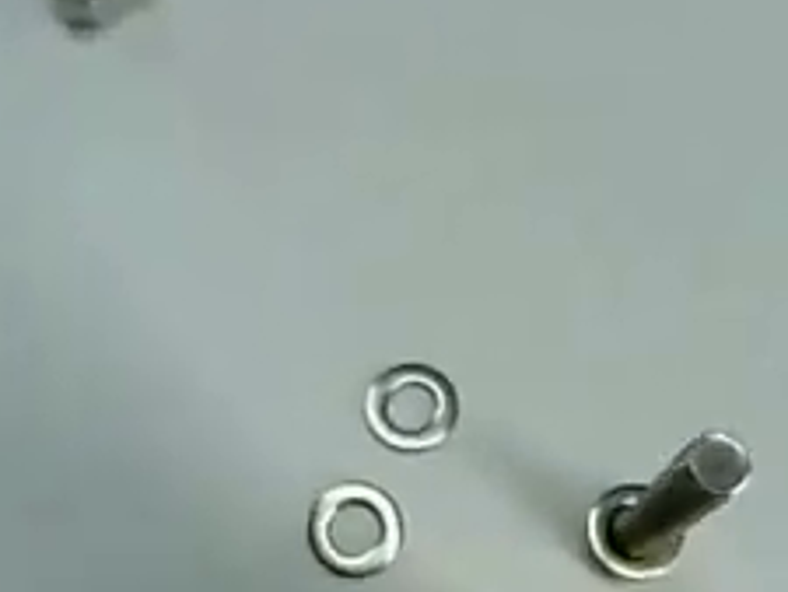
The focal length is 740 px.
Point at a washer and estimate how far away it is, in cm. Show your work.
Pixel: (355, 495)
Endpoints: (309, 530), (401, 530)
Size in pixels = 401 - 309 = 92 px
True size: about 1.9 cm
Distance from the camera = focal length * true size / size in pixels = 740 * 1.9 / 92 = 15.3 cm
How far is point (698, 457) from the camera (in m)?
0.092
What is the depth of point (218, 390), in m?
0.161
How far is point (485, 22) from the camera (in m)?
0.207
